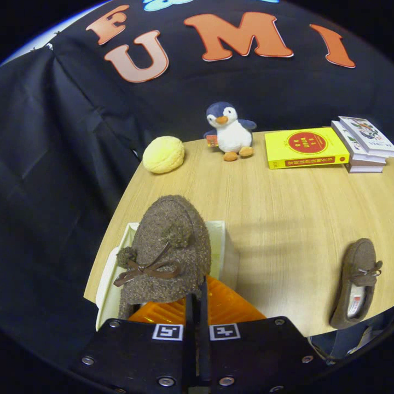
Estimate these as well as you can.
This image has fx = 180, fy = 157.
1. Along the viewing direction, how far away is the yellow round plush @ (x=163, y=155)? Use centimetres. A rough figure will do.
I'd estimate 61 centimeters.
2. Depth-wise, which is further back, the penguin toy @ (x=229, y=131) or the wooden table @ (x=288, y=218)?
Farther: the penguin toy
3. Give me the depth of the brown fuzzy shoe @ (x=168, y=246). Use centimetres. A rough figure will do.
About 13 centimeters from the camera.
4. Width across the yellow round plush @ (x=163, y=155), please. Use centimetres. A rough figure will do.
Maybe 15 centimeters.
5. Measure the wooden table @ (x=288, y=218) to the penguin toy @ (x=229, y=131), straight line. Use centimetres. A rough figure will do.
I get 37 centimeters.
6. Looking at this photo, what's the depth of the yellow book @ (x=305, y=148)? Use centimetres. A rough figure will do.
Somewhere near 46 centimeters.
